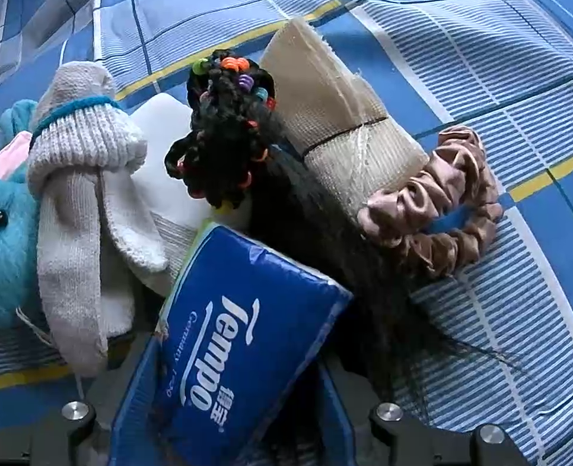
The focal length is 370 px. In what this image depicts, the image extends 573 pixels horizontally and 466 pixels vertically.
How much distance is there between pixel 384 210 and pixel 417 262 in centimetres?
2.4

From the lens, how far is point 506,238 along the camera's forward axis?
140 millimetres

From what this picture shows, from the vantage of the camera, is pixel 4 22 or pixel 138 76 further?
pixel 4 22

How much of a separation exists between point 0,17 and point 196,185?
0.552 m

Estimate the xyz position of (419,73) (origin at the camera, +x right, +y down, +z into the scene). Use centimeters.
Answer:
(7.7, -8.8, 18.2)

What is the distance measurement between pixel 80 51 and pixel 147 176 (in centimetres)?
18.2

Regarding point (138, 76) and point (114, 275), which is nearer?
point (114, 275)

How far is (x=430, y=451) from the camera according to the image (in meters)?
0.067

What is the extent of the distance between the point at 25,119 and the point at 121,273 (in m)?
0.143

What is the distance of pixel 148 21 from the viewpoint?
23.6 cm

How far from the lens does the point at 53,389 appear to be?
0.432ft

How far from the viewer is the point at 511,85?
0.172 metres

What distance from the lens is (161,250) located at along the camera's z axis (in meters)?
0.123

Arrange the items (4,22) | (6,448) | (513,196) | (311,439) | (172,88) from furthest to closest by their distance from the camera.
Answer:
1. (4,22)
2. (172,88)
3. (513,196)
4. (311,439)
5. (6,448)

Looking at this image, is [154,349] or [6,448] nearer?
[6,448]

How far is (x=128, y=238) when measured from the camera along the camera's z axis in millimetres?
115

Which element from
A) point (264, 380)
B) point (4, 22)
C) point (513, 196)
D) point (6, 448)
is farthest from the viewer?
point (4, 22)

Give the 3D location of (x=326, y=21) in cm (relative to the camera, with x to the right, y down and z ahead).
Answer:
(3.0, -13.3, 20.2)

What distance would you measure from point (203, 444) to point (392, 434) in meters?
0.060

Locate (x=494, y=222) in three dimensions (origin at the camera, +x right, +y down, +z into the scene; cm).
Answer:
(8.8, -0.5, 13.6)

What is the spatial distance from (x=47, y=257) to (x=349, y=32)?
19.9cm

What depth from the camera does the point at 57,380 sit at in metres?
0.133

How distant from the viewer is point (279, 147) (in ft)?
0.408
